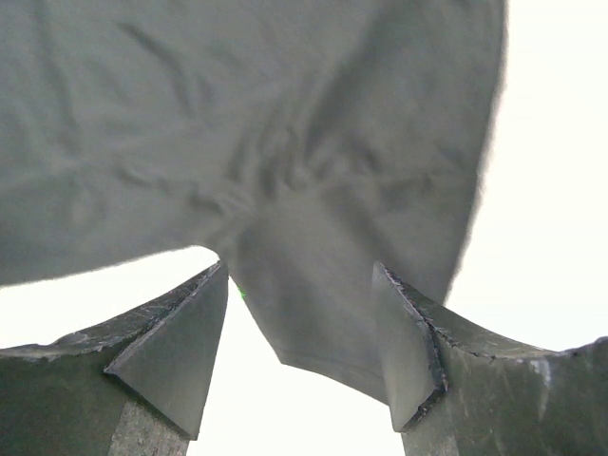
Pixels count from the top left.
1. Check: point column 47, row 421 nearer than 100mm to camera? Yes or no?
yes
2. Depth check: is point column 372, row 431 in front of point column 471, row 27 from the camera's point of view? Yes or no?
no
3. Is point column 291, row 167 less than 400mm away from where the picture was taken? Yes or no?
yes
